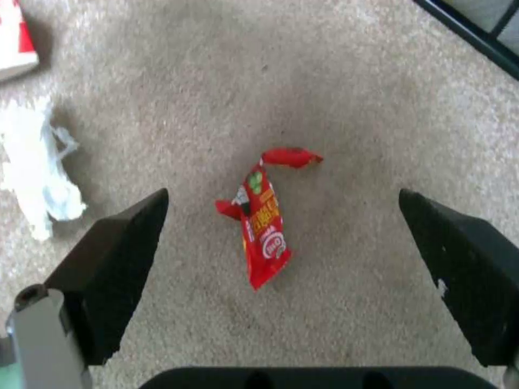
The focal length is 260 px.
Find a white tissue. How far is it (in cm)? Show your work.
Position in the image: (35, 173)
Edge pixels: (30, 104), (49, 237)
Size in pixels = √((49 - 30)² + (237 - 104)²) = 134 px
Real size ≈ 11.8 cm
Depth = focal length × real size / size in pixels = 260 × 11.8 / 134 = 22.9 cm
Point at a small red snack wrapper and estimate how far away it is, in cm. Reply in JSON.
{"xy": [260, 216], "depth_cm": 21.7}
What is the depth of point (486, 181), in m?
0.229
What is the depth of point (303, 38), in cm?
28.4
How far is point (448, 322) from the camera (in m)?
0.196
